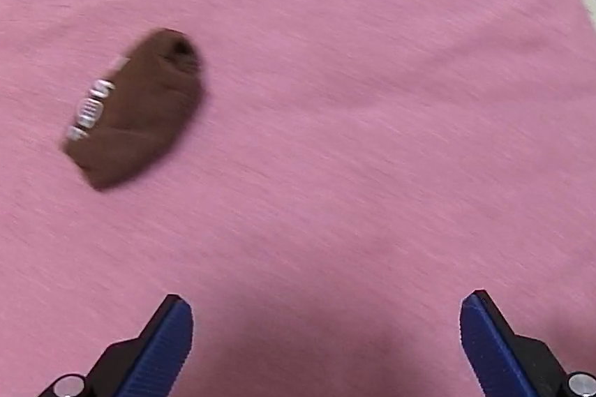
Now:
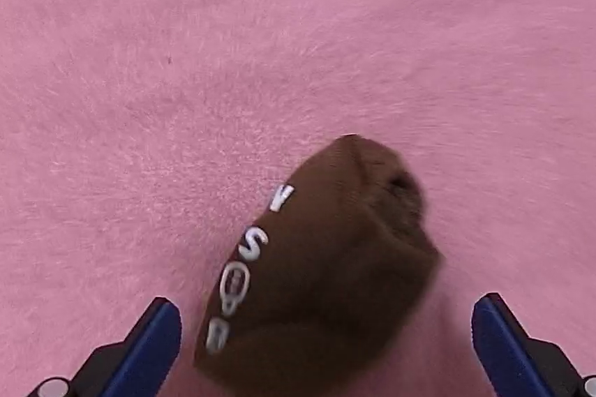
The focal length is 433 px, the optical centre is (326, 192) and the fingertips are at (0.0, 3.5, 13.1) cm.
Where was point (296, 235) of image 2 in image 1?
[125, 81]
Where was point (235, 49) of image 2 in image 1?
out of view
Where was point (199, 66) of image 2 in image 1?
[82, 6]
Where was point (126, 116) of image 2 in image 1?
[40, 38]
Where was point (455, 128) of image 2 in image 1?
[229, 21]
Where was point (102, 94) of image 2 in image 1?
[27, 28]
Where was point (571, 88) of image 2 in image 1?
out of view
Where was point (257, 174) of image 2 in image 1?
[110, 59]
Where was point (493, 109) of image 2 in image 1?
[258, 9]
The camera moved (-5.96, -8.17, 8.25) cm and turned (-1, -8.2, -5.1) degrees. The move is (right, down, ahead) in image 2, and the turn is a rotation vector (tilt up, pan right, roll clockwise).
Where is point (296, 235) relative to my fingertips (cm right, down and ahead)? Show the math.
Match in image 1: (125, 81)
Lens distortion: too large to triangulate
Depth by eye: about 12.2 cm
Right of the camera = (x - centre x) * depth / focal length = (296 - 326) * 12.2 / 433 = -0.8 cm
Down from the camera = (y - centre y) * depth / focal length = (235 - 192) * 12.2 / 433 = 1.2 cm
Offset = (right, down, depth) - fingertips = (-0.8, 1.2, 12.2) - (0.0, 3.5, 13.1) = (-0.8, -2.3, -0.9) cm
Between the fingers? no
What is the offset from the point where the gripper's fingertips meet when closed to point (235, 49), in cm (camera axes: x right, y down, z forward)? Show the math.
Match in image 1: out of view, so can't triangulate
Depth by eye: about 15.0 cm
Right of the camera: about -3.3 cm
Down from the camera: about -5.3 cm
Offset = (right, down, depth) - fingertips = (-3.3, -5.3, 15.0) - (0.0, 3.5, 13.1) = (-3.3, -8.8, 1.9) cm
Between the fingers? no
